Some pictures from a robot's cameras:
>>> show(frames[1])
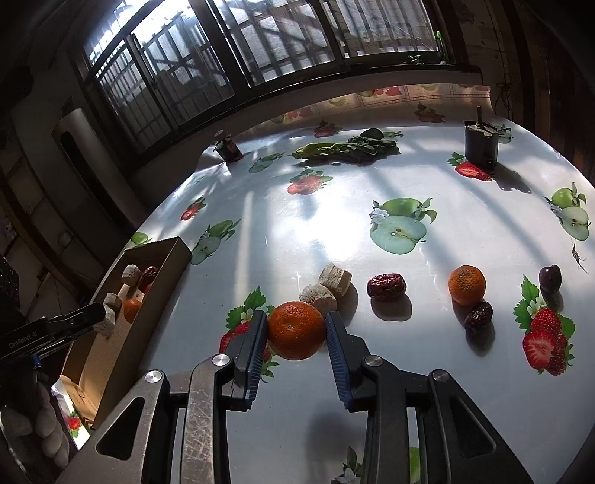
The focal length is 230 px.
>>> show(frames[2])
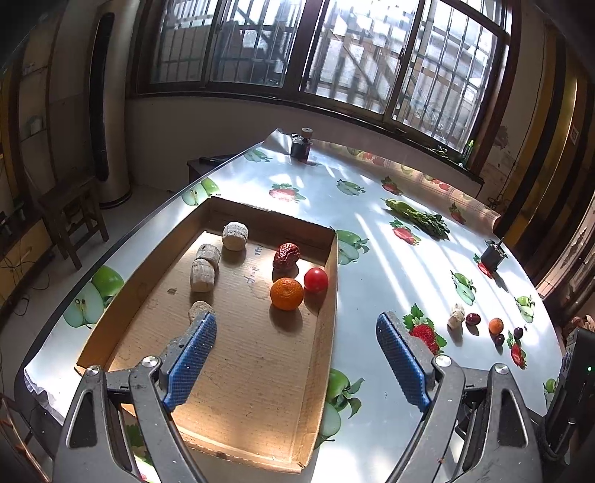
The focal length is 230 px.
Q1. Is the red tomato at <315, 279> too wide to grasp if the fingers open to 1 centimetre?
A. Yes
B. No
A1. A. Yes

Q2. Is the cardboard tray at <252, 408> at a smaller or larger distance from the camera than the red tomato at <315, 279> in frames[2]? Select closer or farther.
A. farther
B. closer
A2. B. closer

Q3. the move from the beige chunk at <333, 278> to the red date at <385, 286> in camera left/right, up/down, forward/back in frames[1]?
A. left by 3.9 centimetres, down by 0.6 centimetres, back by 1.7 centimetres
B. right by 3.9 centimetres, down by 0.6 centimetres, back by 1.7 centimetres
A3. B. right by 3.9 centimetres, down by 0.6 centimetres, back by 1.7 centimetres

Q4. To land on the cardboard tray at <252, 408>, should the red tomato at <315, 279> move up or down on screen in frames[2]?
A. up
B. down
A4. B. down

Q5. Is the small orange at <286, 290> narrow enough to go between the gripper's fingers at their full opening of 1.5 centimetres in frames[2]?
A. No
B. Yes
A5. A. No

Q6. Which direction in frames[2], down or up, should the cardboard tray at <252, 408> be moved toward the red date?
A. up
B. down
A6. A. up

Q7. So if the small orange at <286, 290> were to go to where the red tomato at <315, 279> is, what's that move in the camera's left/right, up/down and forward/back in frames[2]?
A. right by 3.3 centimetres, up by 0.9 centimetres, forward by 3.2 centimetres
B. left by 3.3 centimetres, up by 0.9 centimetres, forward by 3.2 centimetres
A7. A. right by 3.3 centimetres, up by 0.9 centimetres, forward by 3.2 centimetres

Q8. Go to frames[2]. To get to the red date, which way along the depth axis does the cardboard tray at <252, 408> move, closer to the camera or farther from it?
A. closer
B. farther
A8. B. farther

